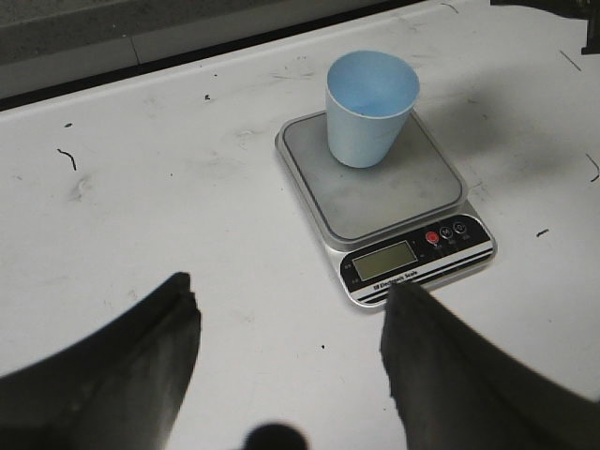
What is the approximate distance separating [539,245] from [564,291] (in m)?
0.05

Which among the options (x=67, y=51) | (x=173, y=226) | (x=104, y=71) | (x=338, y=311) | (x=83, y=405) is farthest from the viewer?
(x=104, y=71)

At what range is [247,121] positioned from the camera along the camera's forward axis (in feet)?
1.65

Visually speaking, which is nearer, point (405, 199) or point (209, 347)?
point (209, 347)

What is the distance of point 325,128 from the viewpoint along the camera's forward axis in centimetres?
45.0

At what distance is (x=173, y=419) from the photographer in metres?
0.10

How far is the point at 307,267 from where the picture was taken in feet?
1.36

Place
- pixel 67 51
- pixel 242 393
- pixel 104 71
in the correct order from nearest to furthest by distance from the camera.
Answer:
pixel 242 393 → pixel 67 51 → pixel 104 71

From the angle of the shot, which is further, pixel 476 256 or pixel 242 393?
pixel 476 256

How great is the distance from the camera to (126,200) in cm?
44.4

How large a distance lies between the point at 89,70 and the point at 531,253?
495mm

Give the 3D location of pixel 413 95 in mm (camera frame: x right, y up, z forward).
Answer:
(90, 87, 368)

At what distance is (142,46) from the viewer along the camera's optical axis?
0.51 m

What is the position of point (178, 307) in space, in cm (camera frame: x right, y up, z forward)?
(-2.7, -2.3, 10.2)

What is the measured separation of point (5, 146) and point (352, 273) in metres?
0.37

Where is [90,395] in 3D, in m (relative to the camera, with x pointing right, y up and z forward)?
(-0.030, -0.027, 0.067)

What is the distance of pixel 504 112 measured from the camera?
0.53m

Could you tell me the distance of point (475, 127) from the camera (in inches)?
20.16

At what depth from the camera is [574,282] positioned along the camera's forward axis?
0.42 m

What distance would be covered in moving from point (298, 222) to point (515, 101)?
0.30 m

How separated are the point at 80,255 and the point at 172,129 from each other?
0.16 m

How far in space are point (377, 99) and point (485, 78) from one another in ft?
0.69
